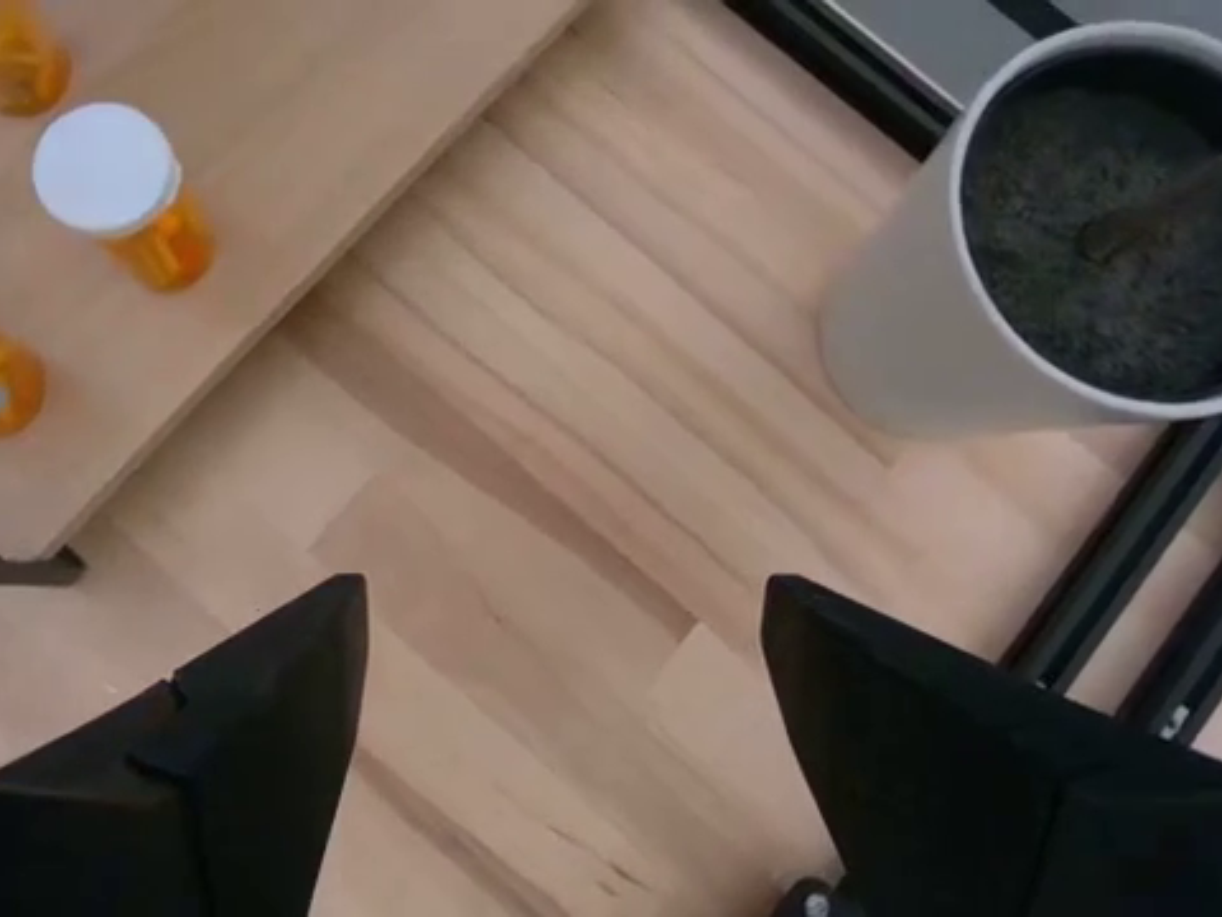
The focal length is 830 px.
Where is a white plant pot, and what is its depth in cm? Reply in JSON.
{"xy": [938, 370], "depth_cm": 30.3}
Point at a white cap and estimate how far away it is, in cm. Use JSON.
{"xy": [105, 161], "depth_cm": 27.3}
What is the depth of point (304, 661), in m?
0.080
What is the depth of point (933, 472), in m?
0.389
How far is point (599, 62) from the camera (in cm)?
41.1
